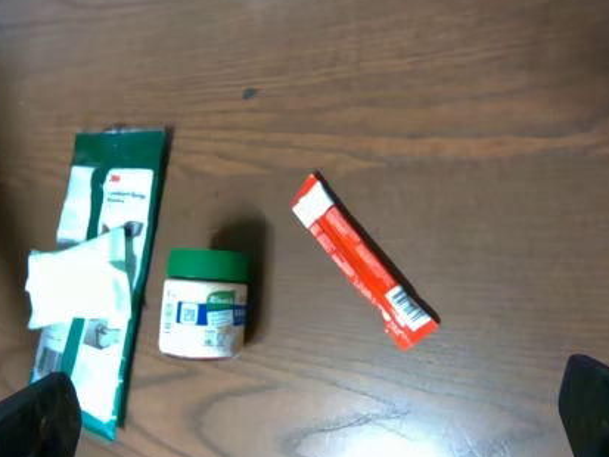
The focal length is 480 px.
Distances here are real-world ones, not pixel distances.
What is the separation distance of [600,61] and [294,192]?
240mm

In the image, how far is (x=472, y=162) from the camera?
344mm

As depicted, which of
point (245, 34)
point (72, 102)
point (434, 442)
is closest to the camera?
point (434, 442)

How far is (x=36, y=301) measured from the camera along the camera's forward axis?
0.483 metres

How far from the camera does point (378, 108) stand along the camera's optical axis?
0.384 metres

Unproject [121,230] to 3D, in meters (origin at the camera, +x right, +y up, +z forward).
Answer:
(-0.176, -0.002, 0.462)

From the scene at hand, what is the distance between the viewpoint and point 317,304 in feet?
1.260

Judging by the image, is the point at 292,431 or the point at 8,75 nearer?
the point at 292,431

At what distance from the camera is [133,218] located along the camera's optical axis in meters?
0.472

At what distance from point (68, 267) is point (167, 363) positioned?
0.450ft

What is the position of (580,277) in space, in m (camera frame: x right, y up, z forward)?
(0.177, -0.032, 0.304)

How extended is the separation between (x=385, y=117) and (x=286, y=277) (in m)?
0.153

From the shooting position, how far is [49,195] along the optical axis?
21.76 inches

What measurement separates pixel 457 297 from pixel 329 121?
0.176 meters

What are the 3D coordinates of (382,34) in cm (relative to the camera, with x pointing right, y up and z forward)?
(6.4, 15.9, 39.1)

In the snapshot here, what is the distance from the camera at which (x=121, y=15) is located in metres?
0.541

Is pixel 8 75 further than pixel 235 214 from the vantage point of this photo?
Yes

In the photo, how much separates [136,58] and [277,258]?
288 millimetres

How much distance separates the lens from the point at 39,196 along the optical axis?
56.3cm

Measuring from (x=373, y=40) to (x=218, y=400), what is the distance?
33.1 cm

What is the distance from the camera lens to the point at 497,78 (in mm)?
345

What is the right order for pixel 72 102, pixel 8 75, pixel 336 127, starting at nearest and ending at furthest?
pixel 336 127
pixel 72 102
pixel 8 75

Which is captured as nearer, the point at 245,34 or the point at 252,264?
the point at 252,264
